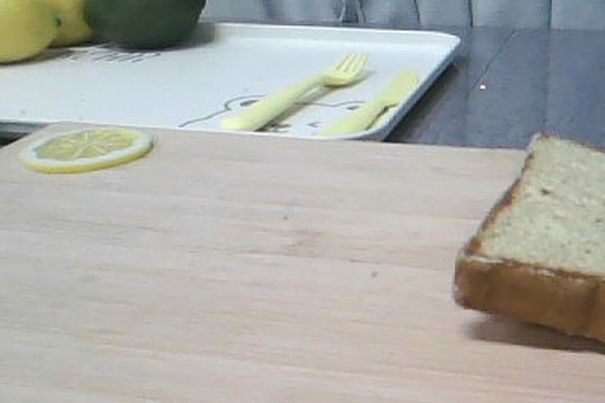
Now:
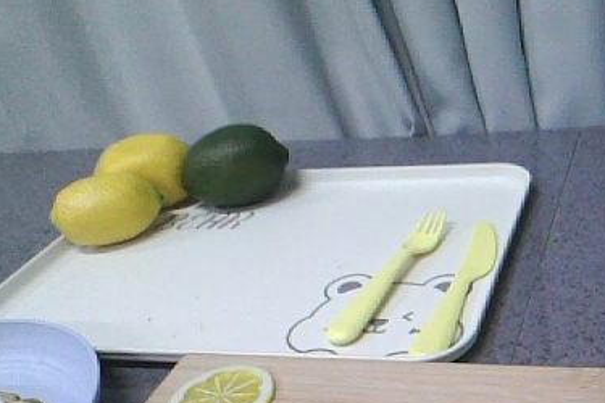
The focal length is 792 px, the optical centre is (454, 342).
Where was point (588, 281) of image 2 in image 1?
[509, 115]
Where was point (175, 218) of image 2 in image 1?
[71, 52]
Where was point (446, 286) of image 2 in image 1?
[357, 107]
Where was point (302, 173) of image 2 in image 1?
[220, 27]
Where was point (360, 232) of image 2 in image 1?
[274, 73]
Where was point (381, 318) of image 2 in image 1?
[283, 123]
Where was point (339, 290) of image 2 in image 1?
[241, 105]
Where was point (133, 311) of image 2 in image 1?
[6, 106]
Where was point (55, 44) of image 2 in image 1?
out of view
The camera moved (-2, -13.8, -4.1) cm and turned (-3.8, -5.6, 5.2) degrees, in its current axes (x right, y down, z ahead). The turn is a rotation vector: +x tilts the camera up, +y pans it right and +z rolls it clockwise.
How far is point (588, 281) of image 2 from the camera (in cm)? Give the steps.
Match in image 1: (509, 115)
Lens distortion: small
With the camera's turn undone = (509, 115) rotated by (3.8, 5.6, -5.2) degrees = (566, 46)
Disparity in y = 46 − 281 = -235 px
Pixels from centre = 46 − 342 = -296 px
Depth = (focal length × move down − pixels from centre × move ahead) ÷ disparity = (792 × (-13.8) − (-296) × (-4.1)) ÷ (-235) = (-10929.6 − 1213.6) ÷ (-235) = -12143.2 ÷ (-235) = 51.7 cm
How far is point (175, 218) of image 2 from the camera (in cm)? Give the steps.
Match in image 1: (71, 52)
Lens distortion: small
With the camera's turn undone = (71, 52) rotated by (3.8, 5.6, -5.2) degrees = (128, 37)
Disparity in y = 37 − 218 = -181 px
Pixels from centre = 37 − 342 = -305 px
Depth = (focal length × move down − pixels from centre × move ahead) ÷ disparity = (792 × (-13.8) − (-305) × (-4.1)) ÷ (-181) = (-10929.6 − 1250.5) ÷ (-181) = -12180.1 ÷ (-181) = 67.3 cm
